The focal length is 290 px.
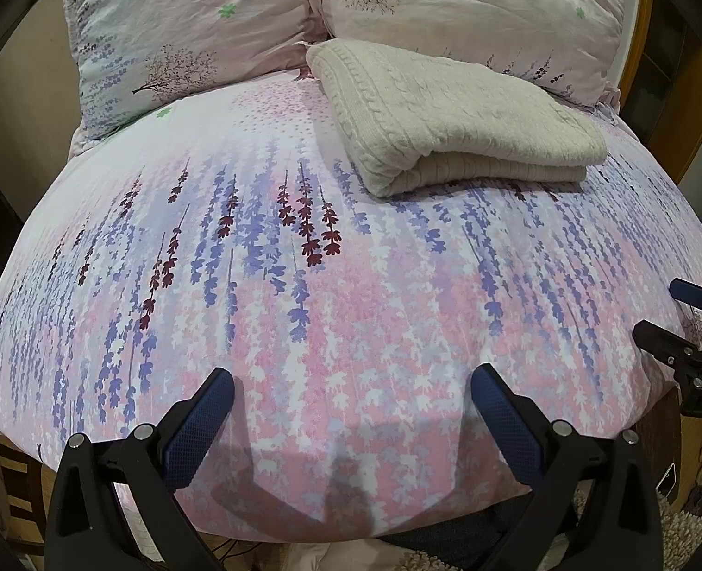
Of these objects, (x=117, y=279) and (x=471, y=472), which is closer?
(x=471, y=472)

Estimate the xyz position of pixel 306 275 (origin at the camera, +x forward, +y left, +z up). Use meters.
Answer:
(0.139, 0.022, 0.005)

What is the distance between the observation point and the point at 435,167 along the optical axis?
0.505 ft

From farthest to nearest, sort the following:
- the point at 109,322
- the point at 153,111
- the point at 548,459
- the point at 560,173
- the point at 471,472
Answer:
the point at 153,111 > the point at 560,173 > the point at 109,322 > the point at 471,472 > the point at 548,459

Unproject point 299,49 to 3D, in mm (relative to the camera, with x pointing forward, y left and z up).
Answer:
(295, 73, 332)

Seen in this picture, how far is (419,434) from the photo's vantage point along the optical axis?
0.324 feet

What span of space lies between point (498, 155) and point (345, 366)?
0.152m

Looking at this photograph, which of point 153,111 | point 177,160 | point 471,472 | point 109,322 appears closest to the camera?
point 471,472

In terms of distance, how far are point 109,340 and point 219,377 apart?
0.091m

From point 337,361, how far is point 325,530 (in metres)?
0.072

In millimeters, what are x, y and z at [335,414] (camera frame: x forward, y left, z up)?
(104, 6, -50)

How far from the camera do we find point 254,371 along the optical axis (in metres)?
0.113

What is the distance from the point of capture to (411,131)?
0.434ft

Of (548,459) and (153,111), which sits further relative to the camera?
(153,111)

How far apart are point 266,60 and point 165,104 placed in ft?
0.551

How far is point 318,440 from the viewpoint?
99 mm

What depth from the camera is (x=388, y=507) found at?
0.274 ft

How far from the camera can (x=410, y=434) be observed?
99 millimetres

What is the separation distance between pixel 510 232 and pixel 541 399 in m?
0.098

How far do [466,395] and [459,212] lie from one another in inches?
4.03

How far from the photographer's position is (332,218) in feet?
0.514

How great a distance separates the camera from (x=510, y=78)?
0.209 metres

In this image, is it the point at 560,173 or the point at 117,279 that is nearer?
the point at 117,279
